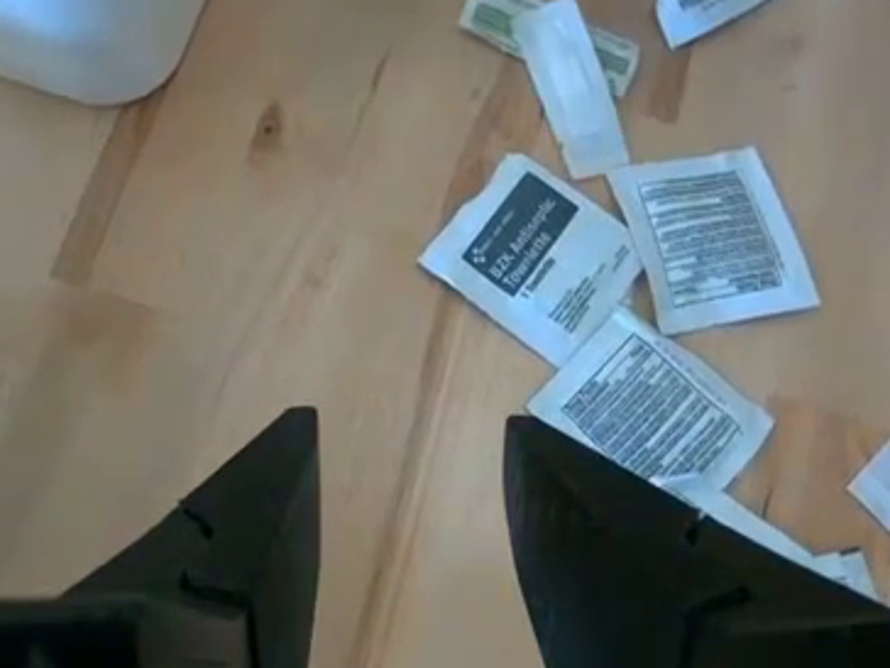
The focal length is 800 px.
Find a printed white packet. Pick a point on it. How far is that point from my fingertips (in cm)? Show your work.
Where the fingertips would meet: at (422, 446), depth ≈ 11.0 cm
Printed white packet: at (710, 223), depth ≈ 25.0 cm
Ahead = object depth − fingertip depth = 25.0 − 11.0 = 14.0 cm
Right of the fingertips ≈ 10.4 cm
Down from the fingertips ≈ -4.6 cm
Total distance = √(ahead² + right² + down²) = √(14.0² + 10.4² + (-4.6)²) = 18.0 cm
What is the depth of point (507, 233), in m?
0.245
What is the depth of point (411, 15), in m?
0.268
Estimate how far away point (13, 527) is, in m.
0.221
